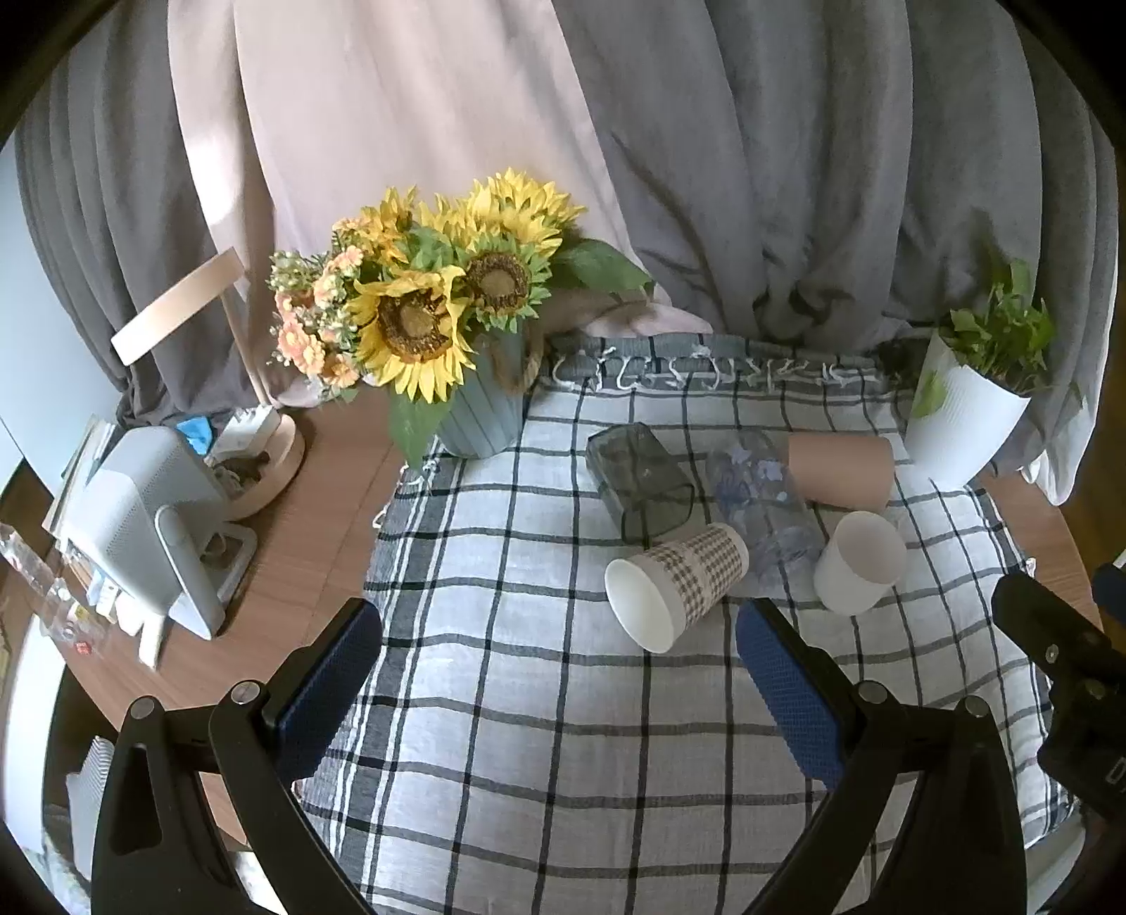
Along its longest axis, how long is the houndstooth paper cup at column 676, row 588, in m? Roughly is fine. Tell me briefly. close to 0.10 metres
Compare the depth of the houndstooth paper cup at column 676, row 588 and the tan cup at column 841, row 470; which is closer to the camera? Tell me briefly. The closer one is the houndstooth paper cup.
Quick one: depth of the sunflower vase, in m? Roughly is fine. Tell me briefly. Close to 0.39 metres.
